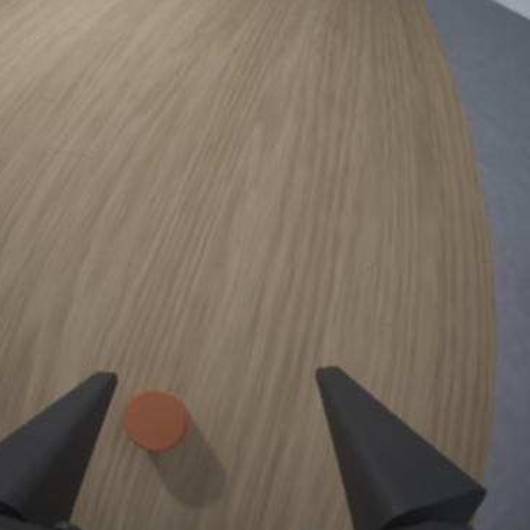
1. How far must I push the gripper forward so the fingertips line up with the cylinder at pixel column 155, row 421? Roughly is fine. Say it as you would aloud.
twenty-seven millimetres
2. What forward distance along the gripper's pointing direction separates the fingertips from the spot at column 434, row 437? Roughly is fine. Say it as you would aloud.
thirty-four millimetres
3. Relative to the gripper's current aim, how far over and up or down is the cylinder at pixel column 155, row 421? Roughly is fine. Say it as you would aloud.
left: twenty-nine millimetres, down: forty-six millimetres
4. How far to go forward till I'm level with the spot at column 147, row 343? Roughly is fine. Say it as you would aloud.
seventy-one millimetres
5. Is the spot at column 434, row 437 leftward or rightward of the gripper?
right
